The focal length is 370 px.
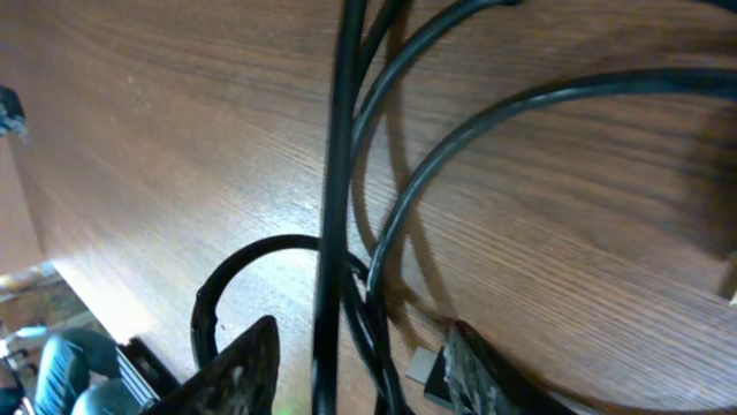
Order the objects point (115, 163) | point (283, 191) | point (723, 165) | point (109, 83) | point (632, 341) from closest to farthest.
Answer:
point (723, 165)
point (632, 341)
point (283, 191)
point (109, 83)
point (115, 163)

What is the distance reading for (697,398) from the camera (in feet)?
0.362

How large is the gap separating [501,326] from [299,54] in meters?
0.144

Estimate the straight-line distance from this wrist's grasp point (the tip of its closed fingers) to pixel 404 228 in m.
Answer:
0.072

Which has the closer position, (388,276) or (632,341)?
(632,341)

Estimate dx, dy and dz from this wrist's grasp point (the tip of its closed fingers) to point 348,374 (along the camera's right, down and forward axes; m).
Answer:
(-0.009, 0.059, 0.114)

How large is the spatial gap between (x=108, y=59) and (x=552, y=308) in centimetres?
34.6

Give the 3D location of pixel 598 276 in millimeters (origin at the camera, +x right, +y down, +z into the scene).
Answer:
(74, 22, 118)

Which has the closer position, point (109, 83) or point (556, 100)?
point (556, 100)

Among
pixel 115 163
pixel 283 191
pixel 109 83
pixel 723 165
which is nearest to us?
pixel 723 165

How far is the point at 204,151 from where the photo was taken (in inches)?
9.45

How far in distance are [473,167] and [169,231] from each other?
263 mm

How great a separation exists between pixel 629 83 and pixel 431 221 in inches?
3.08

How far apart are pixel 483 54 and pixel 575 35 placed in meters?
0.027

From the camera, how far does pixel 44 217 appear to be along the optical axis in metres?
0.563

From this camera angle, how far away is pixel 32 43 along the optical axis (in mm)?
389

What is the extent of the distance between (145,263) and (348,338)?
0.258m

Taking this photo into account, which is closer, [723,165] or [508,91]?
[723,165]

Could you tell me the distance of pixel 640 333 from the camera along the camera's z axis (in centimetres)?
11.5

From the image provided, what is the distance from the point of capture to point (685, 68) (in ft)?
0.304

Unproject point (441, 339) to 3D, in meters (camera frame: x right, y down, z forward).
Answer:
(0.033, 0.058, 0.163)

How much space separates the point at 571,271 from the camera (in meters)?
0.122

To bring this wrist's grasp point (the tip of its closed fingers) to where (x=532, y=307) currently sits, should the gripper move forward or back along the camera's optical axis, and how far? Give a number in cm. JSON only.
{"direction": "forward", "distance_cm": 3.9}

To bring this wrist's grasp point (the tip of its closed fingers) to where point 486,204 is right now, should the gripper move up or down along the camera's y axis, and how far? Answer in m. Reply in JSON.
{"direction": "up", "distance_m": 0.035}

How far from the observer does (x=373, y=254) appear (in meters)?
0.168

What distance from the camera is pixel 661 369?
4.49 inches

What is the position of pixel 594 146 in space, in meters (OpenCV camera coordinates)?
(0.068, -0.017, 0.109)
